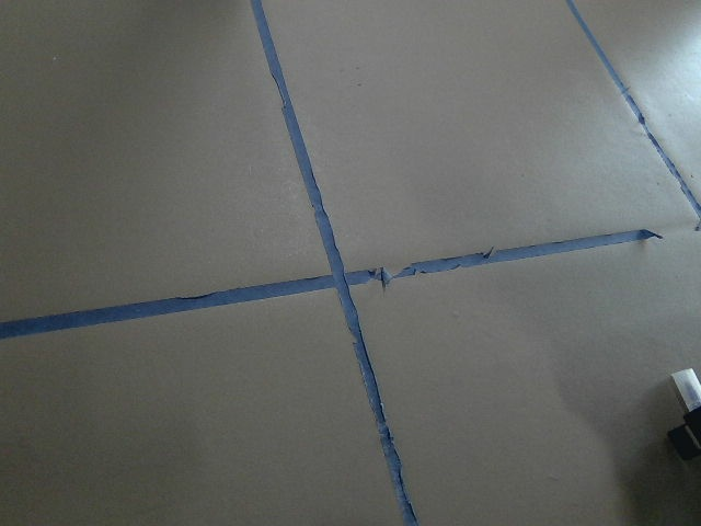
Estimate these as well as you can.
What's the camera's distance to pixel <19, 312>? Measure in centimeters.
29.8 cm
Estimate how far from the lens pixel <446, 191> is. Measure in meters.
0.434 m
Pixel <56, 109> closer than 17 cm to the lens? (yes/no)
no
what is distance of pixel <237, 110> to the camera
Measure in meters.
0.411 m
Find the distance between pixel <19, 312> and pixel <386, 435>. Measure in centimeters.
23.3 cm
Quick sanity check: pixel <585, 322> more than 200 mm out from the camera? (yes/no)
yes
